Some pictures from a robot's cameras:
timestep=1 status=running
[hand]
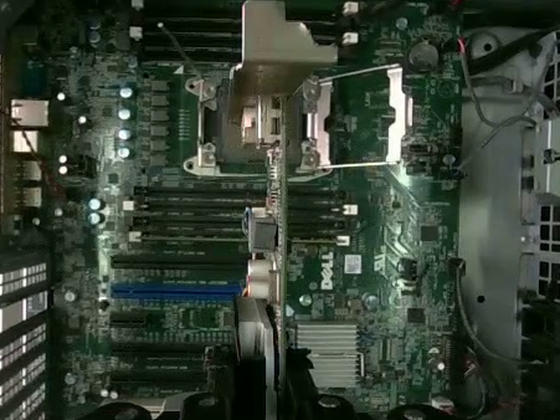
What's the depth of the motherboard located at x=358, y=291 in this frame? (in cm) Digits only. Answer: 34.6
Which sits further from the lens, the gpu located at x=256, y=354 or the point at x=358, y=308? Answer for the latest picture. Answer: point at x=358, y=308
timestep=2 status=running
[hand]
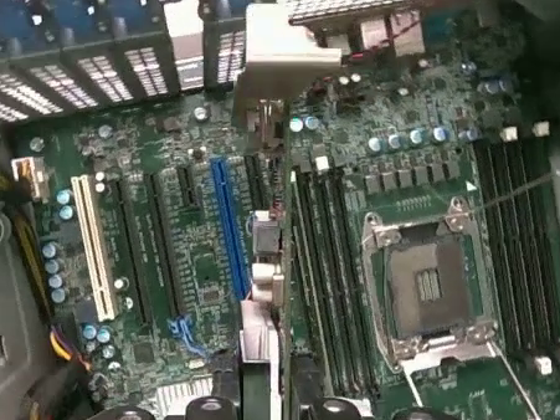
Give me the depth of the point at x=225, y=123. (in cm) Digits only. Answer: 29.7
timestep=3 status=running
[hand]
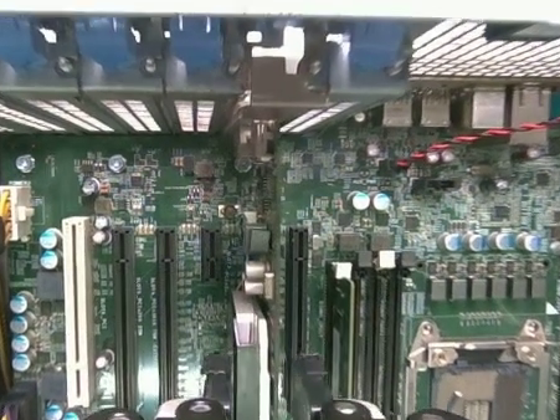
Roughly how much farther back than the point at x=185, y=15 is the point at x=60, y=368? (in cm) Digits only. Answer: 13.9
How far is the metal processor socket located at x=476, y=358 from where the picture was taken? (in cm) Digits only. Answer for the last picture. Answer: 25.3
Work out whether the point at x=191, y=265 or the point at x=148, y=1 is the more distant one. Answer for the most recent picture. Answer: point at x=191, y=265
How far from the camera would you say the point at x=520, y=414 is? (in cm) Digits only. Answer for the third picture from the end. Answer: 31.3
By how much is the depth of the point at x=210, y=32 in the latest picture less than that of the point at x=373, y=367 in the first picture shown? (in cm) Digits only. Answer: 24.1
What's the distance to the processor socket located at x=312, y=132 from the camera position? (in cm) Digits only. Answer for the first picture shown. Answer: 33.7
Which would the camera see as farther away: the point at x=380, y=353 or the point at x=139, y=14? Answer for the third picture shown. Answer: point at x=380, y=353
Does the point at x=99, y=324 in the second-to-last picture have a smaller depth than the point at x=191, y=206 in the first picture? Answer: yes
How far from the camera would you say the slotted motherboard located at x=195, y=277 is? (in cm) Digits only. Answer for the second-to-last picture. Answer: 29.4
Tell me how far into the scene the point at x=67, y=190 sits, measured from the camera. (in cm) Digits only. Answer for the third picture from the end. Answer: 32.6
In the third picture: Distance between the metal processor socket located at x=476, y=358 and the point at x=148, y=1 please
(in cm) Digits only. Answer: 23.8
